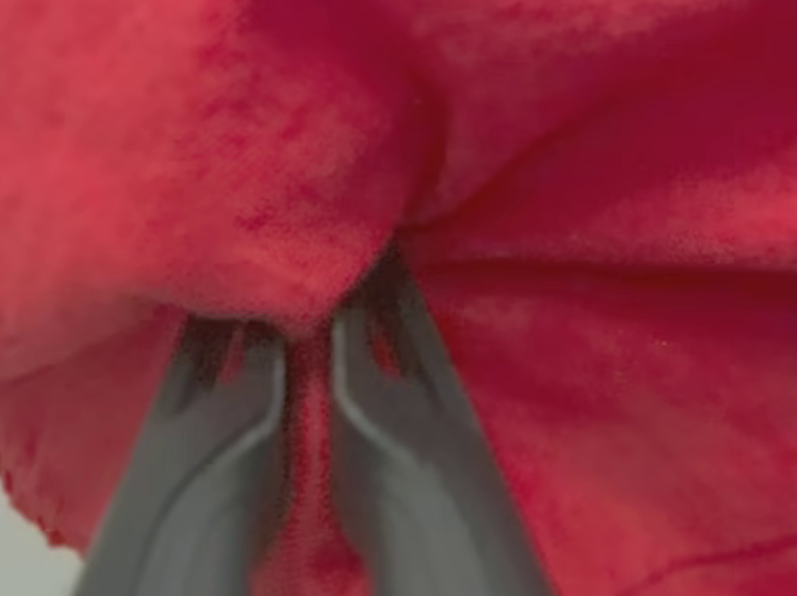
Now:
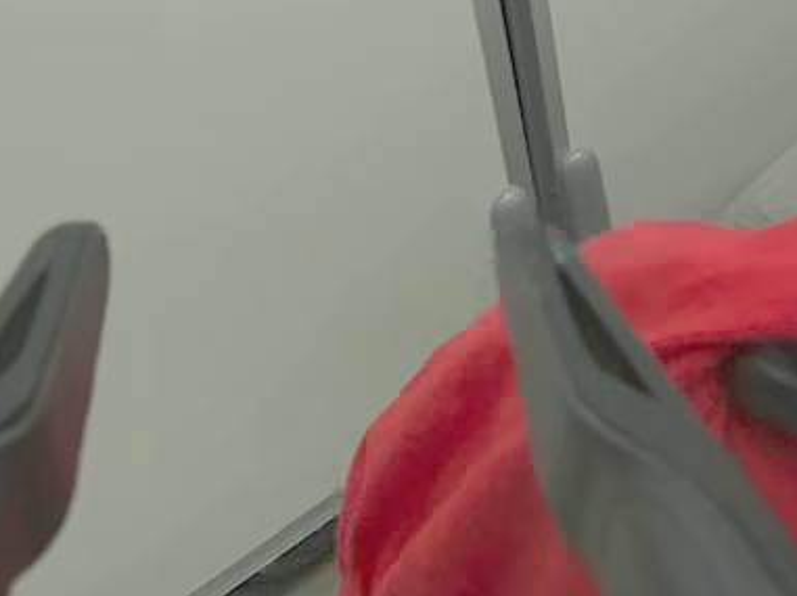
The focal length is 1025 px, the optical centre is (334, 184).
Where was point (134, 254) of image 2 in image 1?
hidden
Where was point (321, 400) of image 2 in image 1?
hidden
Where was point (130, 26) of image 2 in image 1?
out of view
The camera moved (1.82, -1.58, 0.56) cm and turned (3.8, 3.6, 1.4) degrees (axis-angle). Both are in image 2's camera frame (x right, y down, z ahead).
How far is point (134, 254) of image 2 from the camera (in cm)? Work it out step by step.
Match in image 1: hidden, so can't triangulate
Depth by eye ≈ 67.0 cm
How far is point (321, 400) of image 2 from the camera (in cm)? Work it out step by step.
Match in image 1: hidden, so can't triangulate
Depth by eye ≈ 78.5 cm
